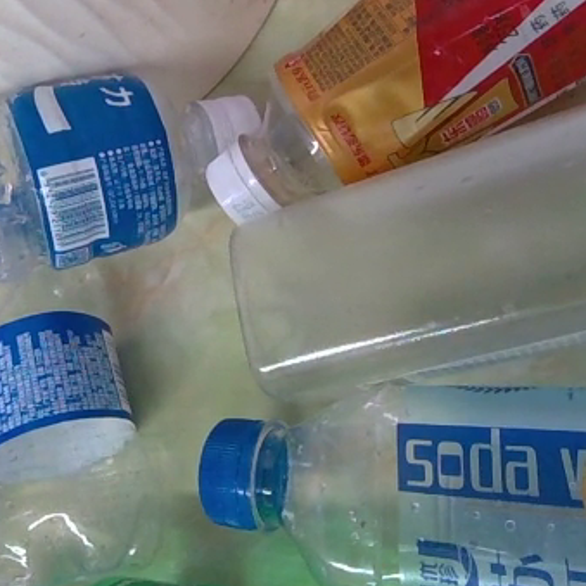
Query: Gripper pointing at the blue cap with under 5 cm of offset from its axis?
a) Yes
b) No
Result: b) No
Query: Still short of the blue-labelled bottle at (x=70, y=173) after the jaws advance 30 cm straight ahead?
a) No
b) Yes
Result: a) No
Query: Is the target, the blue-labelled bottle at (x=70, y=173), left or right of where the fingers are?
a) left
b) right
Result: a) left
Query: How deep is the blue cap relative to the fingertips, in the gripper's pointing direction?
a) 28.7 cm
b) 12.7 cm
c) 8.4 cm
d) 19.1 cm
Result: c) 8.4 cm
